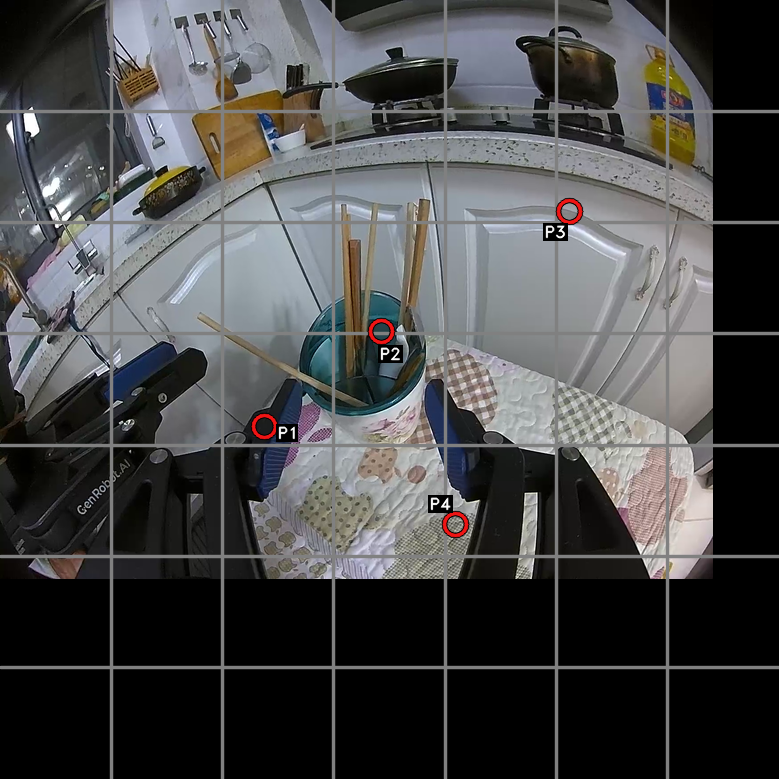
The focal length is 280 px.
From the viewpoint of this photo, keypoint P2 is 29.3cm away.
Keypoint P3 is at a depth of 30.1cm.
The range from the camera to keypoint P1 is 8.8cm.
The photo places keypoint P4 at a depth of 20.4cm.
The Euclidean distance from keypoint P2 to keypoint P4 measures 22.5cm.
